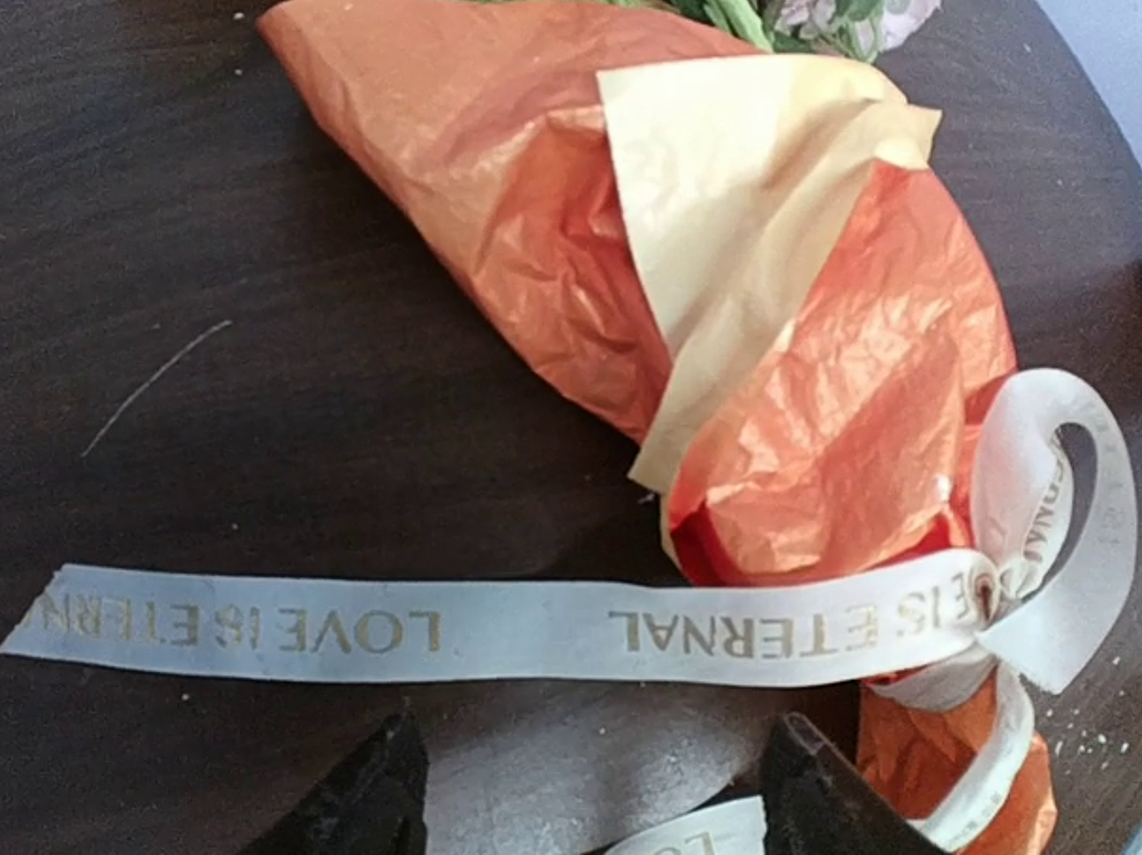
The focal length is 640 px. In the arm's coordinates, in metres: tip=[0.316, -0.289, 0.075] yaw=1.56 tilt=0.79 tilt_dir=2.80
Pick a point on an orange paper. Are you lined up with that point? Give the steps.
Orange paper: at (829, 469)
Going straight down, the gripper lands at: (518, 701)
Error right in the image ≈ 0.053 m
Error up in the image ≈ 0.052 m
Image right, in the arm's axes = (cos(yaw), sin(yaw)) = (cos(1.56), sin(1.56)) = (0.011, 1.000)
Image up, in the arm's axes = (-sin(yaw), cos(yaw)) = (-1.000, 0.011)
Move = error right × image right + error up × image up = 0.053 × (0.011, 1.000) + 0.052 × (-1.000, 0.011) = (-0.051, 0.054) m
Goal = tip + move = (0.316, -0.289) + (-0.051, 0.054) = (0.265, -0.235) m
Distance to move = √((-0.051)² + 0.054²) = 0.074 m
Lined up (within 0.02 m)? 0.074 ≥ 0.02, so no
